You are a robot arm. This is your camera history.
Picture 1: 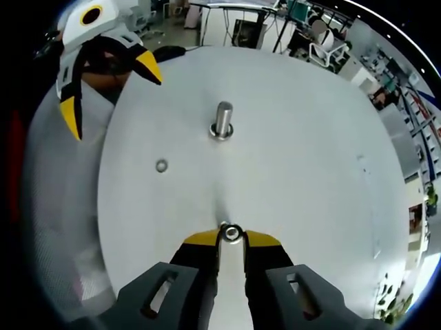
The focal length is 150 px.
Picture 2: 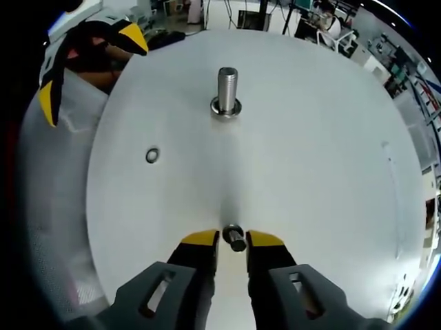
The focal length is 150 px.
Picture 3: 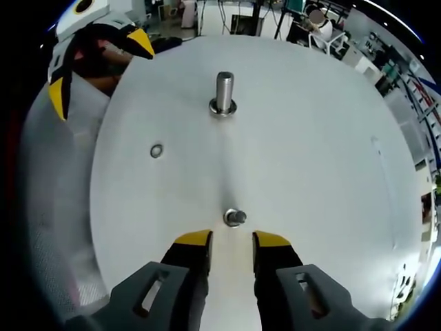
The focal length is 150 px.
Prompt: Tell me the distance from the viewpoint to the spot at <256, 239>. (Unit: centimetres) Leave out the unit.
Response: 9.2

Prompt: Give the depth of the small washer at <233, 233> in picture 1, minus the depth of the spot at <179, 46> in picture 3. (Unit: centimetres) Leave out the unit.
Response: -15.5

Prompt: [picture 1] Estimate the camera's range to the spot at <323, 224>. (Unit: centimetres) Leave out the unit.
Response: 19.7

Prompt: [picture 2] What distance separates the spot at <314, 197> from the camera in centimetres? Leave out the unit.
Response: 14.6

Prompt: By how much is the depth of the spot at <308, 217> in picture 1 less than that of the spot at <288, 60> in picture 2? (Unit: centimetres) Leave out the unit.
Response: 3.8

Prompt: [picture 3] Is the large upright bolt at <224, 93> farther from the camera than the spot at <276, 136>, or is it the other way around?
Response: spot at <276, 136>

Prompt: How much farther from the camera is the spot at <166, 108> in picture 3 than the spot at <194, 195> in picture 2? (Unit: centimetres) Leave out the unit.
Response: 5.2

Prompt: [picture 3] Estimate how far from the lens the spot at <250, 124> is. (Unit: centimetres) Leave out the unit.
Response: 19.2

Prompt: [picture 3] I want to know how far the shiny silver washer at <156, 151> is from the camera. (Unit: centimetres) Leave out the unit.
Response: 17.0

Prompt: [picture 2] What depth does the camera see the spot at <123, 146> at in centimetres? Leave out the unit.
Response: 15.8

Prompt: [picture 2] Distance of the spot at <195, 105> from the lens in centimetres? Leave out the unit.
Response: 17.9

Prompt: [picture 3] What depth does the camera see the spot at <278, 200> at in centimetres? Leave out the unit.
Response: 15.8

